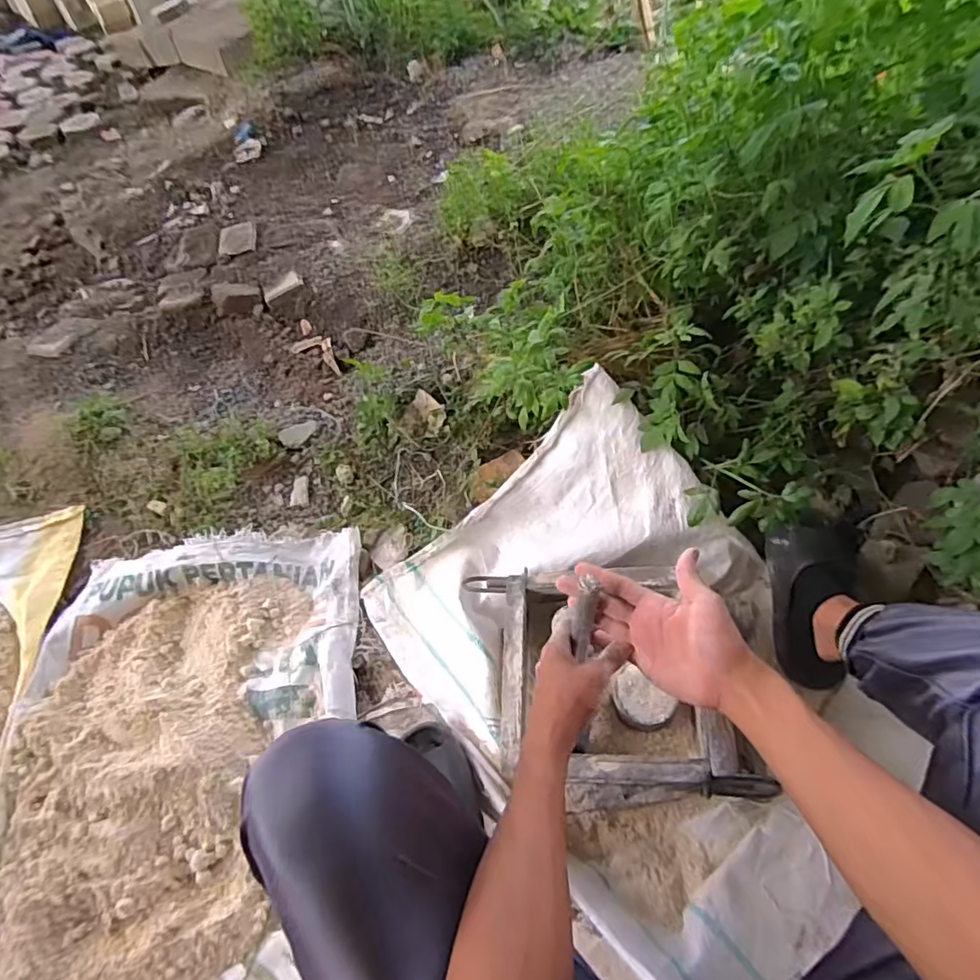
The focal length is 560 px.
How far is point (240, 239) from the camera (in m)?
1.576
